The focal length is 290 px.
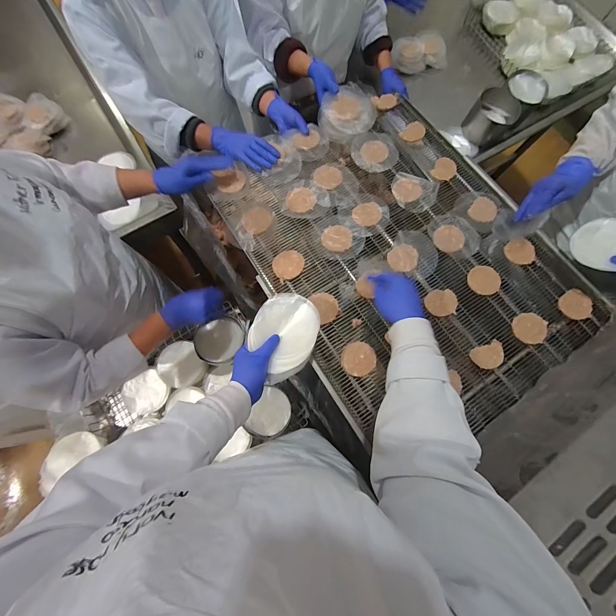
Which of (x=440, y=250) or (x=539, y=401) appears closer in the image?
(x=539, y=401)

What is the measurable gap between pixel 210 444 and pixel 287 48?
1009 mm

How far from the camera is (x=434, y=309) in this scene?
0.63 metres

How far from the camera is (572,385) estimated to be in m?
0.48

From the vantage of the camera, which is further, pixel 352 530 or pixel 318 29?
pixel 318 29

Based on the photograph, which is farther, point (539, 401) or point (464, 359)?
point (464, 359)

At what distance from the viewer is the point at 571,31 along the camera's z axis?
46.41 inches

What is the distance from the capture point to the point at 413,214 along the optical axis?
2.318ft

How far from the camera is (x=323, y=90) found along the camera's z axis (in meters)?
0.76

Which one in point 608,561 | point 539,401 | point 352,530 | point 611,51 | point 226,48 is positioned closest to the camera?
point 352,530

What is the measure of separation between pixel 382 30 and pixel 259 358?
123.6cm

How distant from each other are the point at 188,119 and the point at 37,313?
1.832 feet

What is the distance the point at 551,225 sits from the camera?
817 mm

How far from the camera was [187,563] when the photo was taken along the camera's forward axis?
152 mm

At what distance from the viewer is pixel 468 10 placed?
1.20 m

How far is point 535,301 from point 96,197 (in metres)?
1.03

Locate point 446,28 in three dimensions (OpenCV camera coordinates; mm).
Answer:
(586, -1185, 1223)

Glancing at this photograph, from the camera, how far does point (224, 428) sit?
436 millimetres

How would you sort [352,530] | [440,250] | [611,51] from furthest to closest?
[611,51]
[440,250]
[352,530]

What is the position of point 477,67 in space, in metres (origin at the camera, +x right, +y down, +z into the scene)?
(0.688, -0.976, 1.169)

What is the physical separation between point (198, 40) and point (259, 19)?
0.19 metres

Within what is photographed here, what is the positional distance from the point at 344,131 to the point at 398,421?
0.70 metres

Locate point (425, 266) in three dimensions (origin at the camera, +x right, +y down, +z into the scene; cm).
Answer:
(27.1, -9.6, 66.3)
